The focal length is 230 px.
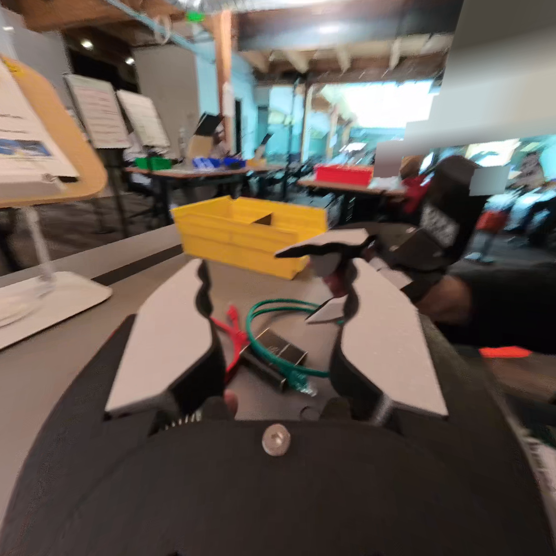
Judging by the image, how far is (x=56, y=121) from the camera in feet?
1.10

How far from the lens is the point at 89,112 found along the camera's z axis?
4.022ft

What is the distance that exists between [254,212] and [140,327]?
0.59 meters

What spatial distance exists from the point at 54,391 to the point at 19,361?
0.07 m

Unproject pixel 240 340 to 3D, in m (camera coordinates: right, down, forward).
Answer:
(-0.046, 0.076, 0.284)

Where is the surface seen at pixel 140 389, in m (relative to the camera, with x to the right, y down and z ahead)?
(-0.037, 0.030, 0.062)

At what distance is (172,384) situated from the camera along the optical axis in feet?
0.21

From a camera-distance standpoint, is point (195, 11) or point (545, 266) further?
point (195, 11)

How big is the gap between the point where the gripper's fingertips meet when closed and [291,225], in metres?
0.48

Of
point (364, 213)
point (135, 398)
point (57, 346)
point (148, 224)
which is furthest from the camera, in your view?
point (148, 224)

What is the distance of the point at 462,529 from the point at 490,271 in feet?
1.15

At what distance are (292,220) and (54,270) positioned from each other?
0.51 metres

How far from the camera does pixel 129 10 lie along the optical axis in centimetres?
376.4

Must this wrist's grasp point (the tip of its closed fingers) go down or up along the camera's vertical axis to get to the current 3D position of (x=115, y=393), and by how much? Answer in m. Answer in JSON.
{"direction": "down", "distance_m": 0.041}

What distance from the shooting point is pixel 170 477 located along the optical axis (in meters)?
0.04

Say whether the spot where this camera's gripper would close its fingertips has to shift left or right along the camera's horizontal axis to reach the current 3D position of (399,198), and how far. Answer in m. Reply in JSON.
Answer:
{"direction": "right", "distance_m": 0.920}

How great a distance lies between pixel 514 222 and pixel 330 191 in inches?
150.44

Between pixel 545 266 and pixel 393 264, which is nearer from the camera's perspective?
pixel 393 264

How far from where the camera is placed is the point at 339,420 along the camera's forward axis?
0.180ft

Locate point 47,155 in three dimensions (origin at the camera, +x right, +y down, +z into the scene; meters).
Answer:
(-0.300, -0.160, 0.304)

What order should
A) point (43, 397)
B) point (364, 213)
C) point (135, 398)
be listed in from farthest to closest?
point (364, 213)
point (43, 397)
point (135, 398)

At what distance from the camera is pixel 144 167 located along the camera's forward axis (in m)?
2.32

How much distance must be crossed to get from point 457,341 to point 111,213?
13.946 ft

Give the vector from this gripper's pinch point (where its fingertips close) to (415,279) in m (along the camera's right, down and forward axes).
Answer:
(0.124, 0.012, 0.068)

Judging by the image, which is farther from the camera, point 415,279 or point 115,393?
point 415,279

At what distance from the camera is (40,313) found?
1.067 feet

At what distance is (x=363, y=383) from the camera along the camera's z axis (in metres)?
0.06
